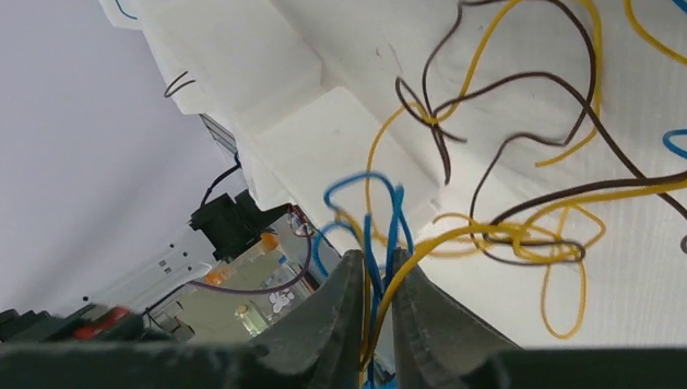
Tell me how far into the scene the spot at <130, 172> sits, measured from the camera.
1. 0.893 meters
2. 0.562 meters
1
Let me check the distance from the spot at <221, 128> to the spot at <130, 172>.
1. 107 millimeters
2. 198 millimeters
2
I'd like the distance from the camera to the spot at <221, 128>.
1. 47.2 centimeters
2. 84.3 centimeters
2
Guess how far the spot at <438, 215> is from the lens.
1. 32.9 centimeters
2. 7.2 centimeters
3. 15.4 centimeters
1
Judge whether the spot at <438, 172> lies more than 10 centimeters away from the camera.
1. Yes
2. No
1
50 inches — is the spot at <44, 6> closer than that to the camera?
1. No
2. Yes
2
